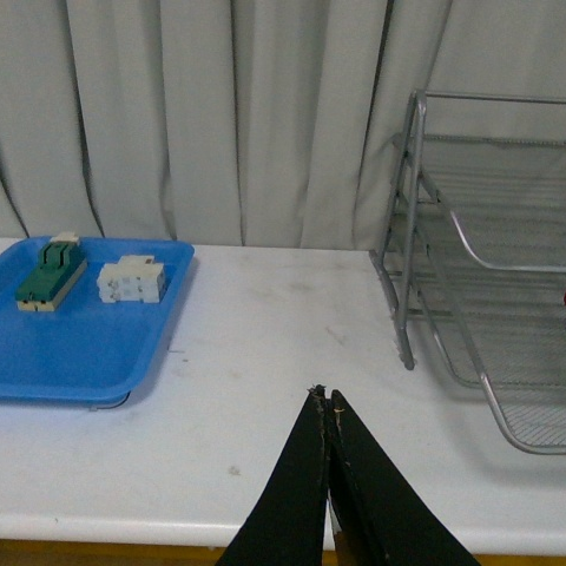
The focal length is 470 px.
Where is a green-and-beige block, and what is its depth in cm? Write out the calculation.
Pixel: (50, 272)
Edge pixels: (36, 264), (71, 287)
Size in the image = sqrt((71 - 36)**2 + (287 - 264)**2) = 42 px
True size ~ 5.7 cm
Depth = focal length * true size / size in the image = 470 * 5.7 / 42 = 63.8 cm
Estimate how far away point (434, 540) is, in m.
0.062
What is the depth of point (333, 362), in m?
0.514
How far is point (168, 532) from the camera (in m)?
0.345
